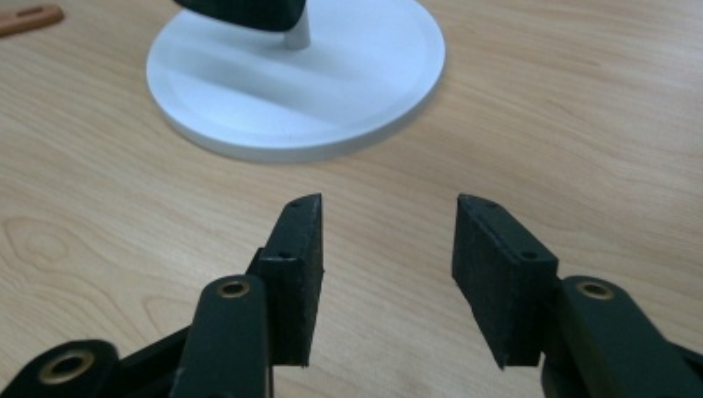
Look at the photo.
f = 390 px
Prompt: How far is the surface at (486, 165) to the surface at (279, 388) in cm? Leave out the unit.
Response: 15.7

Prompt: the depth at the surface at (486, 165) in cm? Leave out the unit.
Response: 21.9

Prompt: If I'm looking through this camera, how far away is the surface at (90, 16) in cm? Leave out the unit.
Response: 32.2

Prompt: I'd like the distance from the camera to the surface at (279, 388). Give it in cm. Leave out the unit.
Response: 15.3

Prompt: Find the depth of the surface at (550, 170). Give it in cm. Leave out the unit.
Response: 21.5

